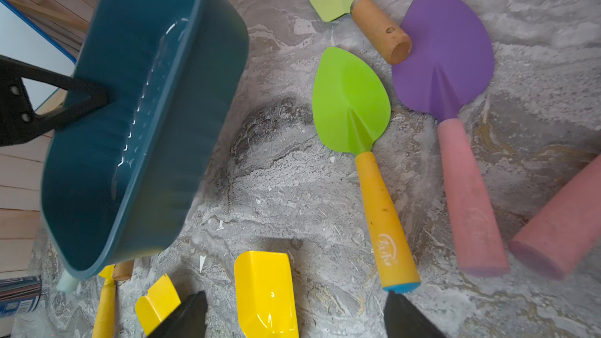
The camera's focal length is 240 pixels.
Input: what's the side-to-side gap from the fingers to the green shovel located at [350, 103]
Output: Right 2.0 in
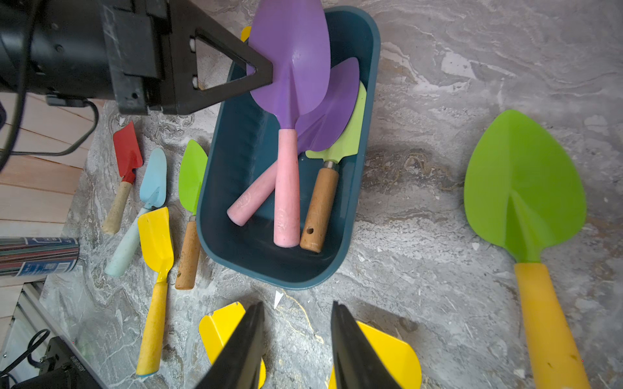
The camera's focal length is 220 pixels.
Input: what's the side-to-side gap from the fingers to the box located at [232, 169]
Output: Left 3.2 in
